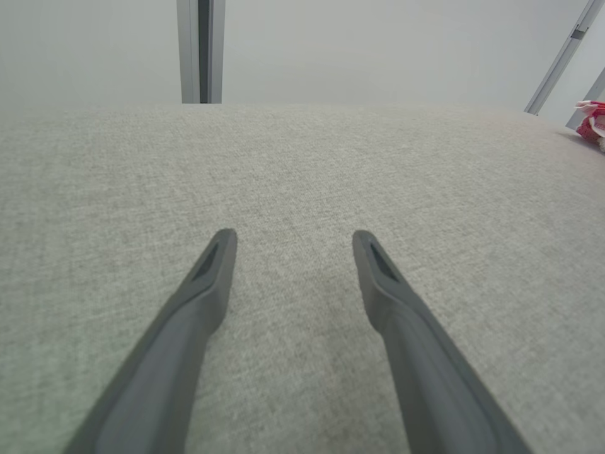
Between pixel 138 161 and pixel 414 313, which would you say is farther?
pixel 138 161

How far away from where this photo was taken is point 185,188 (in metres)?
0.134

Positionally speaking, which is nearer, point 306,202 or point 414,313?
point 414,313

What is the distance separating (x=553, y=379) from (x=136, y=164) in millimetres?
182

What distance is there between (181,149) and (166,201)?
45mm

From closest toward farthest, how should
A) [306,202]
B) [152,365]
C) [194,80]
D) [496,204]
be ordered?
[152,365], [306,202], [496,204], [194,80]

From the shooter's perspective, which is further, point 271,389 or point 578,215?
point 578,215

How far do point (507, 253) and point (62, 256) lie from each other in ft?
0.571

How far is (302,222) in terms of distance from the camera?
12.8 cm

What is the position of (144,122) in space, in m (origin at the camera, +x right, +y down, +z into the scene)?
(-0.091, -0.060, 0.174)

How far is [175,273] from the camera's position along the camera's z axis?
10.2cm

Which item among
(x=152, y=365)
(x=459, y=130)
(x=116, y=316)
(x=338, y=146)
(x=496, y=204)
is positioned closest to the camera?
(x=152, y=365)

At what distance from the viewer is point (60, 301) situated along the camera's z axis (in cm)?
8.9

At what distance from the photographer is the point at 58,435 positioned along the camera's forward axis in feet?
0.221

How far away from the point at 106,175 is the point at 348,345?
4.81 inches

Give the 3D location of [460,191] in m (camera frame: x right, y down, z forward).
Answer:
(0.091, -0.021, 0.177)

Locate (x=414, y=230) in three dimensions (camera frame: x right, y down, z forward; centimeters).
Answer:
(5.1, 0.2, 14.0)

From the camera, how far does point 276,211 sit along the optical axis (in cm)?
13.0

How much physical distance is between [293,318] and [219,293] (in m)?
0.025

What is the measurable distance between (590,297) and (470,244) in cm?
5.0

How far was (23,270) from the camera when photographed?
95 mm

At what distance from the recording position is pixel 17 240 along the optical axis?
102 millimetres

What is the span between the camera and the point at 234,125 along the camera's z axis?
0.193 m
